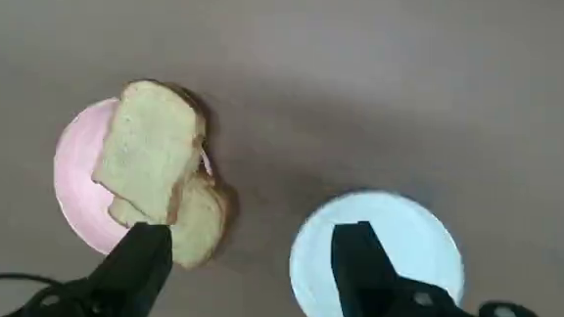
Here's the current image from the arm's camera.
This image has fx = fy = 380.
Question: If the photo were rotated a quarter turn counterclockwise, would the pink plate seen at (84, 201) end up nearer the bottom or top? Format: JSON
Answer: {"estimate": "bottom"}

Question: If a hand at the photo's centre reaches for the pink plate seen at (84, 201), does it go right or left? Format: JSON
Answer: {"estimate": "left"}

